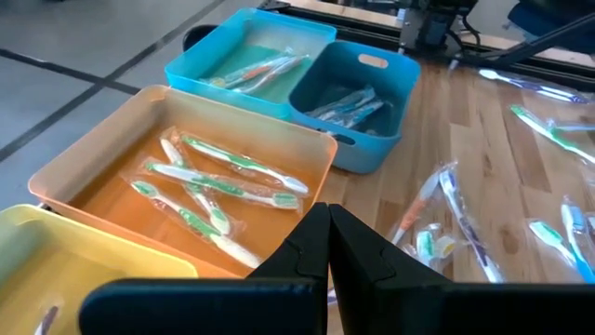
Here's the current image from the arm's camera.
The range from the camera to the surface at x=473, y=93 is 54.3 cm.
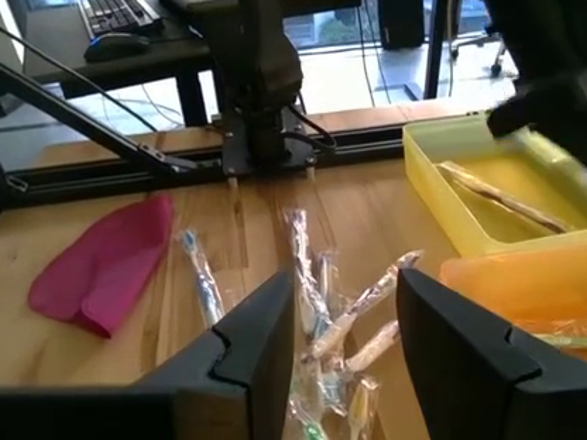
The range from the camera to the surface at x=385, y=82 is 296.8 cm.
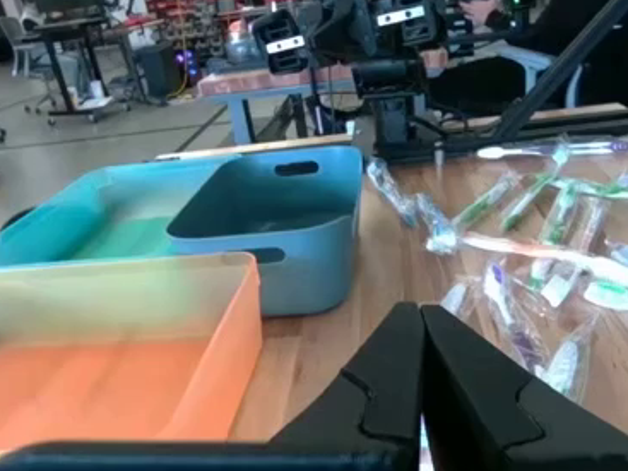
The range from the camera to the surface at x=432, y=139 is 73.6 cm.
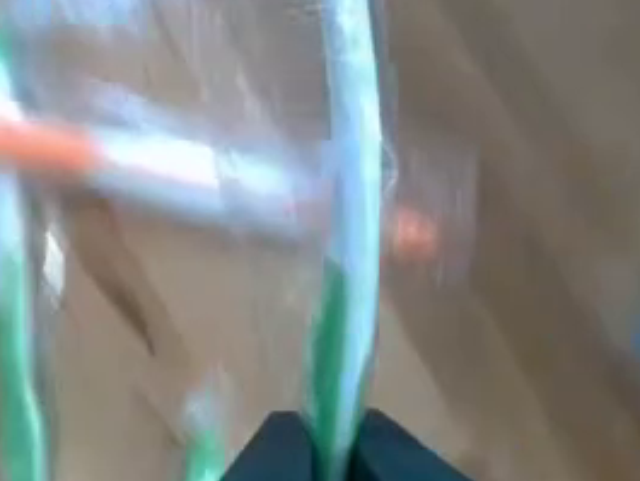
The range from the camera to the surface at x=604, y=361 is 15.8 cm.
